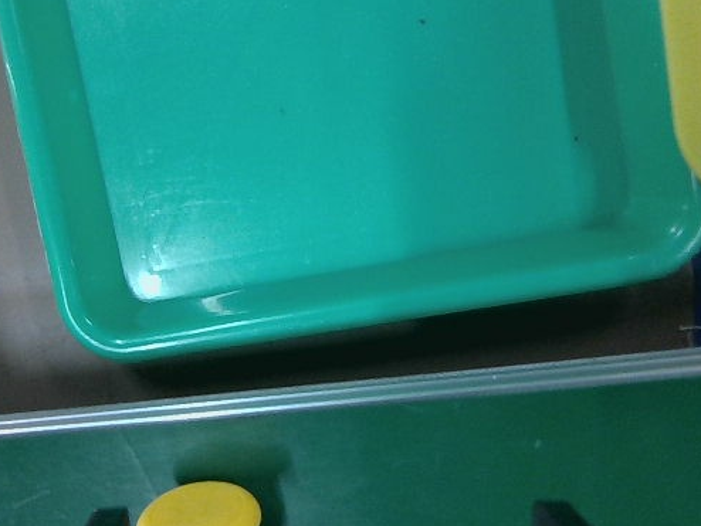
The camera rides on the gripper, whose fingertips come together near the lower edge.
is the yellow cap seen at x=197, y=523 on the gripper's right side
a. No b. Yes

a. No

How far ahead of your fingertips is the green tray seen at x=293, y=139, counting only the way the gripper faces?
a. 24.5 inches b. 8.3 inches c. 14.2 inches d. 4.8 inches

d. 4.8 inches

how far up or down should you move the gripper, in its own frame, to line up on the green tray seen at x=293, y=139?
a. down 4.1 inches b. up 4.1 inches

b. up 4.1 inches

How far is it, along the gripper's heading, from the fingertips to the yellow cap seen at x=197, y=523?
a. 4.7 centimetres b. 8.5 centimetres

a. 4.7 centimetres

